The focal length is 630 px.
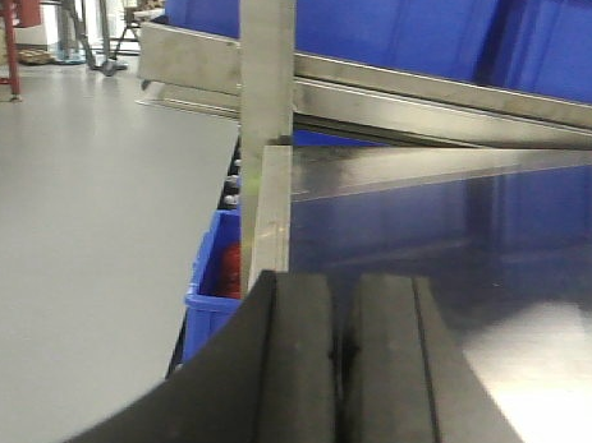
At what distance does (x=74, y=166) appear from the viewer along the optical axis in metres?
2.739

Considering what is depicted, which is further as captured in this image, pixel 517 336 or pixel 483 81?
pixel 483 81

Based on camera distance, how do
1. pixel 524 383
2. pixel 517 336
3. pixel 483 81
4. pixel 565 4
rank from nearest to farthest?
pixel 524 383 → pixel 517 336 → pixel 565 4 → pixel 483 81

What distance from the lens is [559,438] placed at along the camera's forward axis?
29.4 centimetres

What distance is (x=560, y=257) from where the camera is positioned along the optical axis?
472mm

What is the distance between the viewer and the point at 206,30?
2.621ft

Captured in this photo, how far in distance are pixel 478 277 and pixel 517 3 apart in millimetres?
538

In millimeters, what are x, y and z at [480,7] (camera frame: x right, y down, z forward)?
(244, -284, 814)

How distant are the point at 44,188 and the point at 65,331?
1037 millimetres

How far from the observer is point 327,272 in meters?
0.444

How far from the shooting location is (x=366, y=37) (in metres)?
0.826

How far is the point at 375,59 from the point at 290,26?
0.647ft

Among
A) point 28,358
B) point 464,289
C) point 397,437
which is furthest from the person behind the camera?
point 28,358

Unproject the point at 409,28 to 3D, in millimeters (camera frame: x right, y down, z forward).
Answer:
(152, -257, 825)

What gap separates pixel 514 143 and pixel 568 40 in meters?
0.153

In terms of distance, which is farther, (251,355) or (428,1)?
(428,1)

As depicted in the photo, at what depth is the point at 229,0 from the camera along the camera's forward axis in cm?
78.4

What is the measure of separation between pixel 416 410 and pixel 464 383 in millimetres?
10

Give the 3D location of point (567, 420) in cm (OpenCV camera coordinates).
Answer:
(12.9, 9.5, 30.5)

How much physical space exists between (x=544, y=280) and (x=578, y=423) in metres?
0.148

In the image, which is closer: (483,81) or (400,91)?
(400,91)

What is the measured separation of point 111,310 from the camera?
171.7 centimetres

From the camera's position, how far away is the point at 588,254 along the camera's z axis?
0.480 metres
